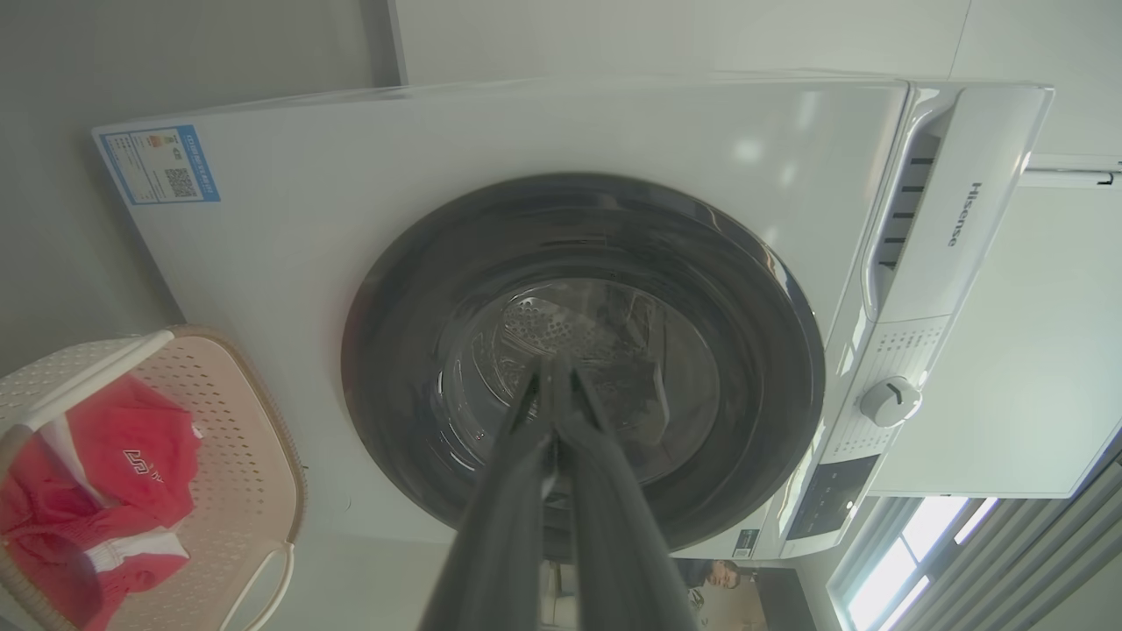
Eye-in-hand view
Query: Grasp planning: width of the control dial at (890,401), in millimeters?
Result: I'd say 55 mm.
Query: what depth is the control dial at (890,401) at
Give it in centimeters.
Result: It's roughly 45.2 cm from the lens.
